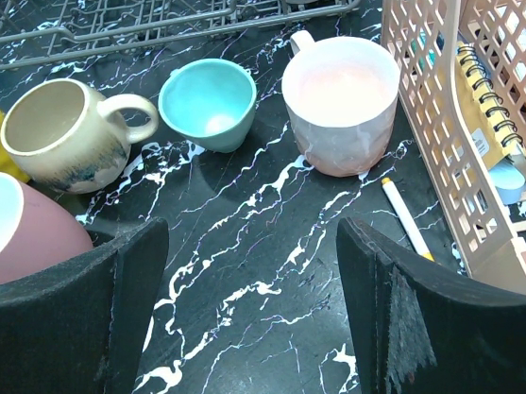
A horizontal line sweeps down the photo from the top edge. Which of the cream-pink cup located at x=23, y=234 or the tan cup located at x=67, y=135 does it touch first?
the tan cup
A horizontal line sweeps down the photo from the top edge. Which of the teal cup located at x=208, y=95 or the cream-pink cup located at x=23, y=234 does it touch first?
the teal cup
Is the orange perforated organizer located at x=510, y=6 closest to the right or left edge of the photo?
right
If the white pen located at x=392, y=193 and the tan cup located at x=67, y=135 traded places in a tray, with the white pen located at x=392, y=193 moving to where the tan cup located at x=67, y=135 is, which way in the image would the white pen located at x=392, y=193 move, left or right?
left
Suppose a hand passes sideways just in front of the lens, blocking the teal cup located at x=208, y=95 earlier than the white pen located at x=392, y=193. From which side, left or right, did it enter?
left
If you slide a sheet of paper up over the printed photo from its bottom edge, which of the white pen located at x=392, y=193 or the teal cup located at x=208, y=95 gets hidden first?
the white pen
